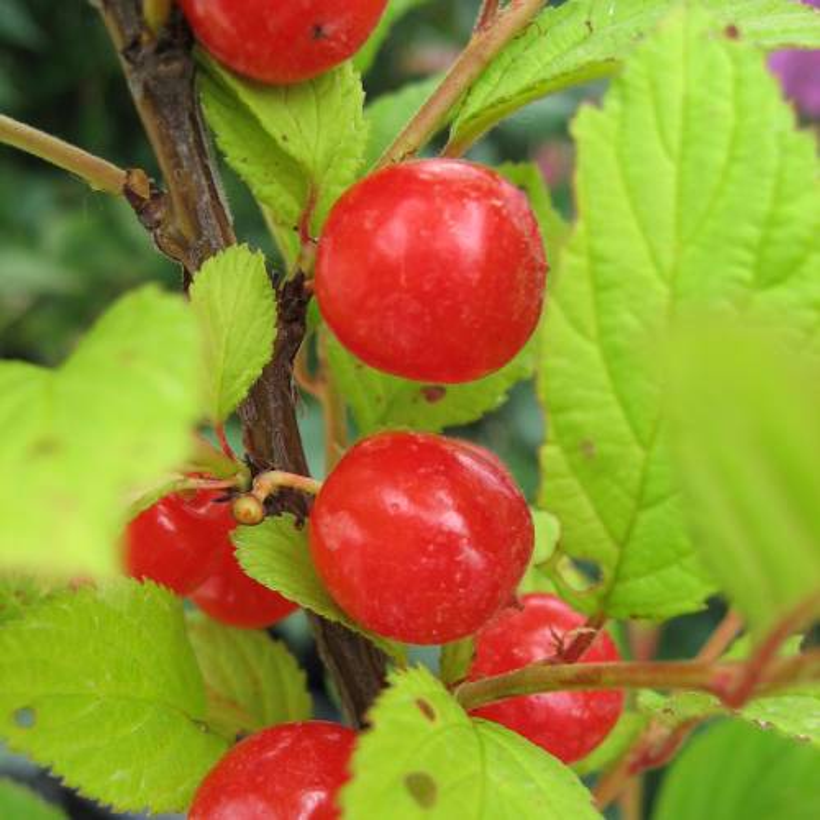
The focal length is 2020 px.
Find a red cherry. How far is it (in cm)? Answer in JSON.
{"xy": [432, 271], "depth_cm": 11.3}
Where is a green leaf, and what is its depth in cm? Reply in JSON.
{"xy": [417, 396], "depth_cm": 14.1}
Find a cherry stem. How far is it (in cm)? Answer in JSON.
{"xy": [282, 482], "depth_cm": 12.2}
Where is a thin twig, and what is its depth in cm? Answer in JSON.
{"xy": [332, 407], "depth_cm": 14.9}
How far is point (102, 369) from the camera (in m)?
0.09
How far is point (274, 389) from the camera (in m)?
0.13
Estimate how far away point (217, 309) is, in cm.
11.8
